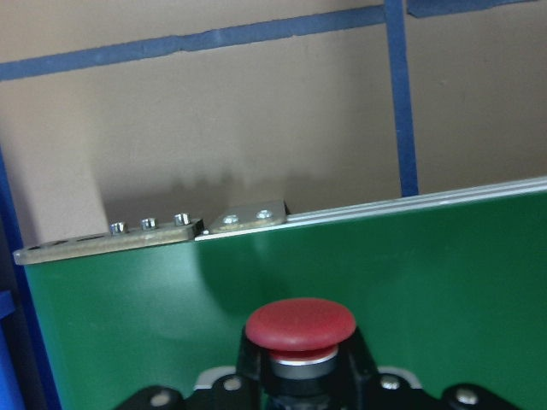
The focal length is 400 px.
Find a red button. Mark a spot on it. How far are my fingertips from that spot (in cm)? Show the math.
Where the fingertips would meet: pixel (306, 348), depth ≈ 16.0 cm
Red button: pixel (302, 324), depth ≈ 13.8 cm
Forward = object depth − fingertip depth = 13.8 − 16.0 = -2.2 cm
Right of the fingertips ≈ -0.3 cm
Down from the fingertips ≈ -1.6 cm
Total distance = √(forward² + right² + down²) = √((-2.2)² + (-0.3)² + (-1.6)²) = 2.7 cm
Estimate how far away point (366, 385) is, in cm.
11.5
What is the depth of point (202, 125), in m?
0.228
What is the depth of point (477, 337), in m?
0.176
